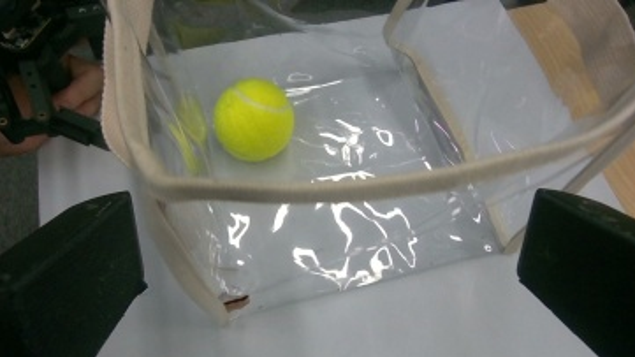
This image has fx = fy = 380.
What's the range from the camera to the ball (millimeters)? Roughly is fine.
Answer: Roughly 306 mm.
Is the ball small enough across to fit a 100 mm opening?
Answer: Yes.
